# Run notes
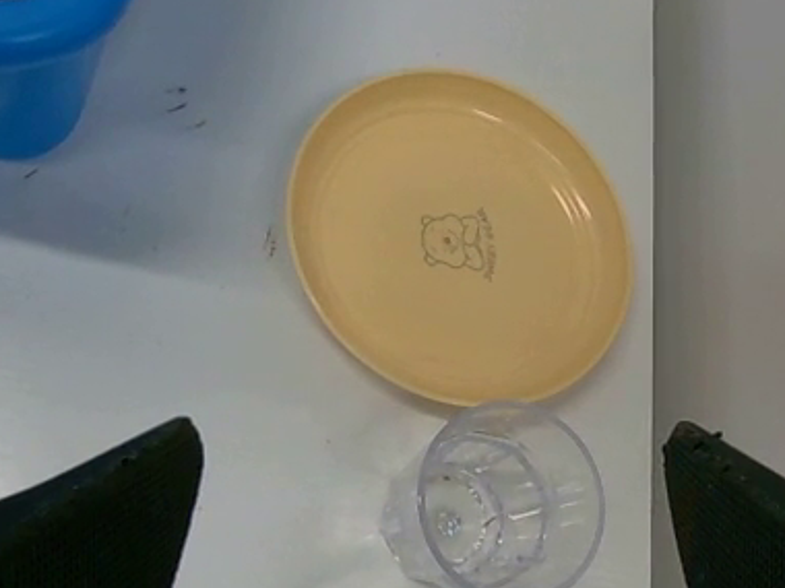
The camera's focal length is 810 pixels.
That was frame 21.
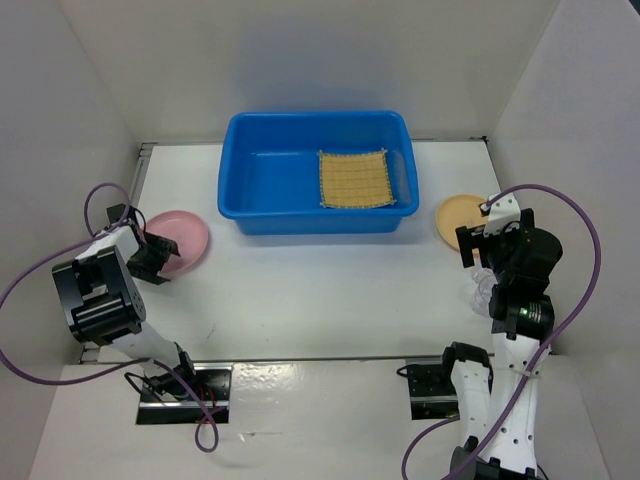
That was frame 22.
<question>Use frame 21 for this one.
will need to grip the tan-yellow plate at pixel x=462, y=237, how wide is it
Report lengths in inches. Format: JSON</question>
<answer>{"result_in": 7.8}</answer>
